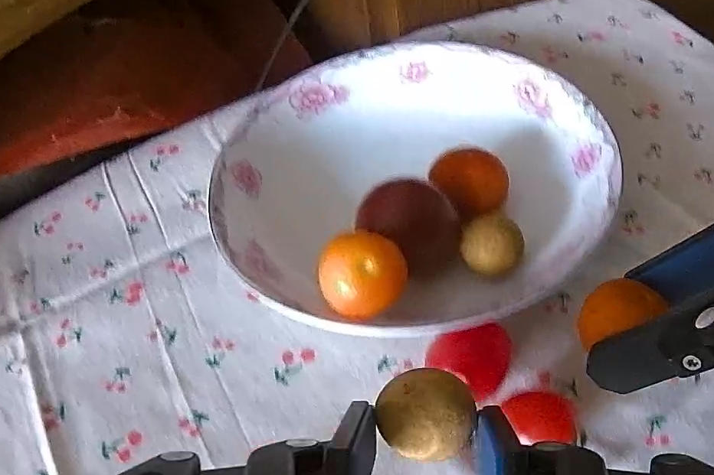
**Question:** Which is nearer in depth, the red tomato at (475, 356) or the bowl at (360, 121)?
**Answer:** red tomato

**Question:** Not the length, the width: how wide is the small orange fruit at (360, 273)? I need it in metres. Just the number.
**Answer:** 0.030

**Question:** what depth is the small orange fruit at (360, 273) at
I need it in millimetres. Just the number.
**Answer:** 184

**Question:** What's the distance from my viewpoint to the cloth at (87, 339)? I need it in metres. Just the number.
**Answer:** 0.229

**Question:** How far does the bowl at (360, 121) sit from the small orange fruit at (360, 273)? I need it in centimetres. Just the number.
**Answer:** 13.8

